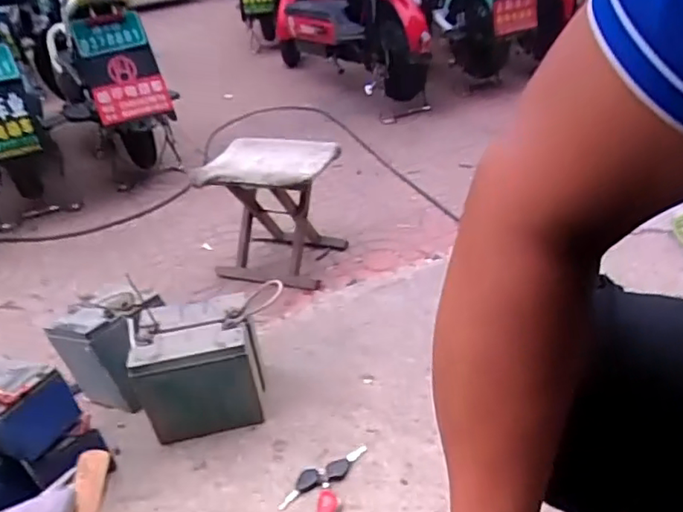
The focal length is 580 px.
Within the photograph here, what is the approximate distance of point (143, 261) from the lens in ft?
5.116

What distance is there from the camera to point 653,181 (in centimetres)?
24.8

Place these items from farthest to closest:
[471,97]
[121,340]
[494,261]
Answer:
[471,97] → [121,340] → [494,261]

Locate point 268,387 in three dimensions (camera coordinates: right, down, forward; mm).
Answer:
(-132, 242, 1073)

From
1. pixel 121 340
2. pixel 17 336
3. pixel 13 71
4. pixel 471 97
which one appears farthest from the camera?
pixel 471 97

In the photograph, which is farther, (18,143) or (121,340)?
(18,143)

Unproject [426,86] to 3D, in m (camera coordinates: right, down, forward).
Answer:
(0.348, -0.681, 2.392)

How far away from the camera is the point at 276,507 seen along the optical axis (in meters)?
0.835

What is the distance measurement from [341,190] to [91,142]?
984 millimetres

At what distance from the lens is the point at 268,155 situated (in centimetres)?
135.8

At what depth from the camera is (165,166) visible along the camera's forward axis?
6.947ft

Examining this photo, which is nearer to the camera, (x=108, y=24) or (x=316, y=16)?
(x=108, y=24)

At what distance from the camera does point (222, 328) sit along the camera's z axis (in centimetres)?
93.4

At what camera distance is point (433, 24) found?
9.037ft

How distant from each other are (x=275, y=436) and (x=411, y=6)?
183.2 cm

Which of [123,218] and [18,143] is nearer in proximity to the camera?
[18,143]

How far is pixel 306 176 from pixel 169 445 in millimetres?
603

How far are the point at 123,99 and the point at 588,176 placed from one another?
1.672 metres

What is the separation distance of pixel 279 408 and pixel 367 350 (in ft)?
0.675

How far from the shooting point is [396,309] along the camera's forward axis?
1.222 metres

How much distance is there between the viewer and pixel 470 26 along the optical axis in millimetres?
2398

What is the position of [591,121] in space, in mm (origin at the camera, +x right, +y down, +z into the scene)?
(111, -60, 258)

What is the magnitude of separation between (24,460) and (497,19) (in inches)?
87.28
